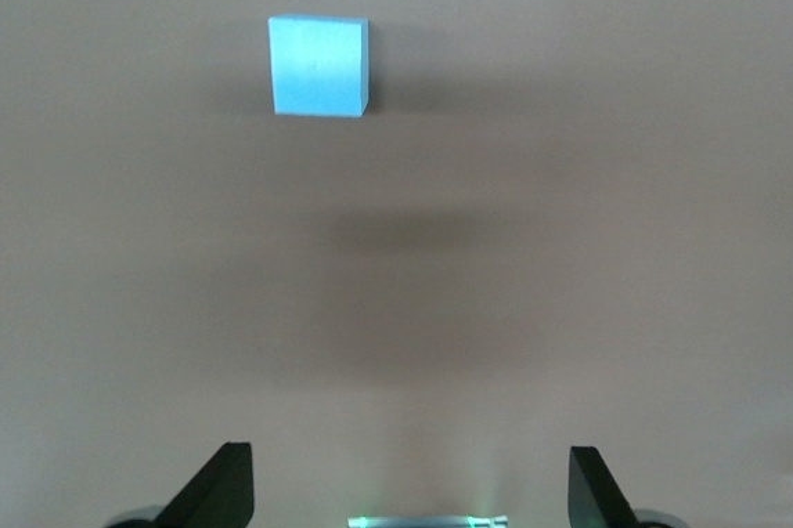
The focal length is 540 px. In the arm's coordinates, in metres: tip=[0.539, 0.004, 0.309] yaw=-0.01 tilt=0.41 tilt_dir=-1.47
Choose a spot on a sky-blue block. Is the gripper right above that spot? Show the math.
Sky-blue block: pixel (318, 53)
Where the gripper would land: (414, 145)
Error right in the picture ≈ -0.060 m
Error up in the picture ≈ 0.082 m
Picture right, in the arm's axes = (cos(yaw), sin(yaw)) = (cos(-0.01), sin(-0.01)) = (1.000, -0.010)
Picture up, in the arm's axes = (-sin(yaw), cos(yaw)) = (0.010, 1.000)
Move = error right × picture right + error up × picture up = -0.060 × (1.000, -0.010) + 0.082 × (0.010, 1.000) = (-0.059, 0.083) m
Goal = tip + move = (0.539, 0.004) + (-0.059, 0.083) = (0.480, 0.087) m
Distance to move = √((-0.059)² + 0.083²) = 0.102 m
Lined up (within 0.02 m)? 0.102 ≥ 0.02, so no
